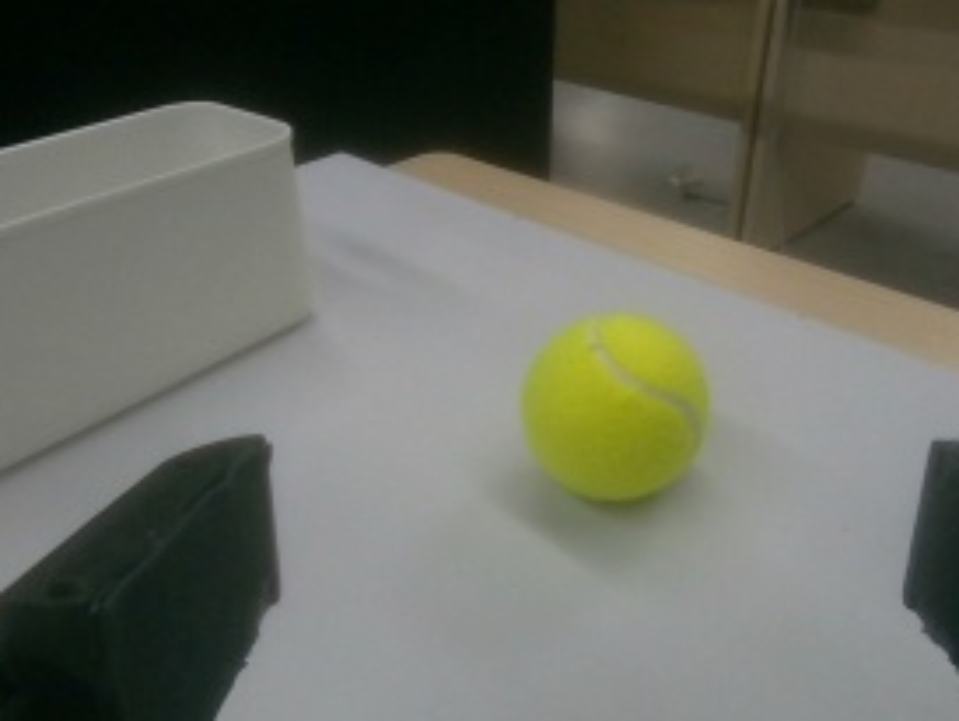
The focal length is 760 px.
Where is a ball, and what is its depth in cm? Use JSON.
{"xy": [614, 411], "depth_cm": 25.0}
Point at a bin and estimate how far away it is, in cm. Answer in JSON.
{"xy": [26, 295], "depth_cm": 28.7}
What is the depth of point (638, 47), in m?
1.823
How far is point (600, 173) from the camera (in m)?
2.427
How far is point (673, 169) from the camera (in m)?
2.381
